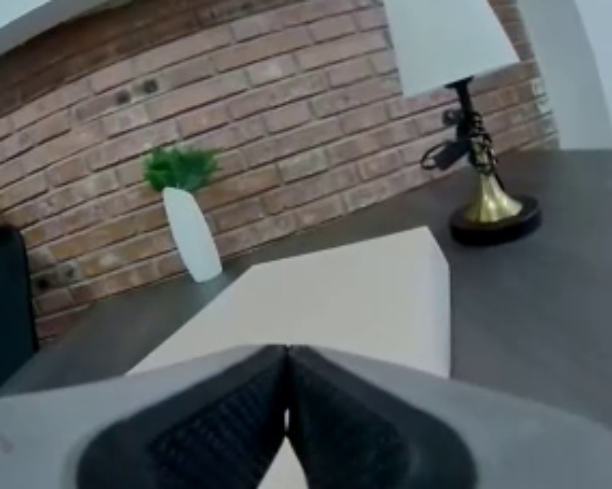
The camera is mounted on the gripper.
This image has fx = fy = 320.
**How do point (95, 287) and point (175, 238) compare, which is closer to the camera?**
Point (175, 238).

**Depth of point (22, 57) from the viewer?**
About 569 millimetres.

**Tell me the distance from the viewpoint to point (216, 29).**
About 638 millimetres.

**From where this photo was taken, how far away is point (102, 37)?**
About 597 millimetres.

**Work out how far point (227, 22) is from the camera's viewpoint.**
About 637 millimetres.

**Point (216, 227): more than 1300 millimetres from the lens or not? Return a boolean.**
False

